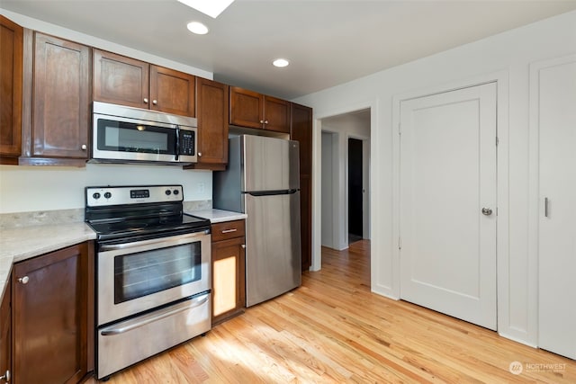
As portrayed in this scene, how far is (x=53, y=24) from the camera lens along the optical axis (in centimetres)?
194

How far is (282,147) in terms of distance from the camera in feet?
8.92

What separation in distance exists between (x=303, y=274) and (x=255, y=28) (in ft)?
9.03

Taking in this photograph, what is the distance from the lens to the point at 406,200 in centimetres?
262

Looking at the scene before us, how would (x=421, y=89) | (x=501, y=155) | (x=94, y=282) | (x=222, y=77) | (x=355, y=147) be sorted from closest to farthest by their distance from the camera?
1. (x=94, y=282)
2. (x=501, y=155)
3. (x=421, y=89)
4. (x=222, y=77)
5. (x=355, y=147)

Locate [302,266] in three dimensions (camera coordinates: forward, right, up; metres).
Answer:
(3.40, 0.19, -0.96)

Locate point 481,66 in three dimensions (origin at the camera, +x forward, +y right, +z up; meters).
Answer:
(2.14, 1.58, 1.02)

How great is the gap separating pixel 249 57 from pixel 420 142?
1801mm

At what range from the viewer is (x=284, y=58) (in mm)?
2457

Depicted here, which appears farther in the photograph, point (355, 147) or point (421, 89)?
point (355, 147)

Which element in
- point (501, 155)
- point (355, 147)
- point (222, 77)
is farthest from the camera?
point (355, 147)

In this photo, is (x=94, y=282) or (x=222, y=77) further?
(x=222, y=77)

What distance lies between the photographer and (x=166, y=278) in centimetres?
188

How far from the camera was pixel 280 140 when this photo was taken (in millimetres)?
2695

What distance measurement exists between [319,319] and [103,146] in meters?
2.20

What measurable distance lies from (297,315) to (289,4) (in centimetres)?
245

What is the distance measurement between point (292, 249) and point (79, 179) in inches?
78.3

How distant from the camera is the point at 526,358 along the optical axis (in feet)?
5.92

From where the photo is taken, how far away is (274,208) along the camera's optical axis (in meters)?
2.67

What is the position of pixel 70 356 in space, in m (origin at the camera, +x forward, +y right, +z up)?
(1.51, -1.24, -0.94)

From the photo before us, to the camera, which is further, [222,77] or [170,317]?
[222,77]

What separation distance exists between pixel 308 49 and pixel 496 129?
1.67 m

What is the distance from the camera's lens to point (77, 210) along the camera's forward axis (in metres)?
2.04
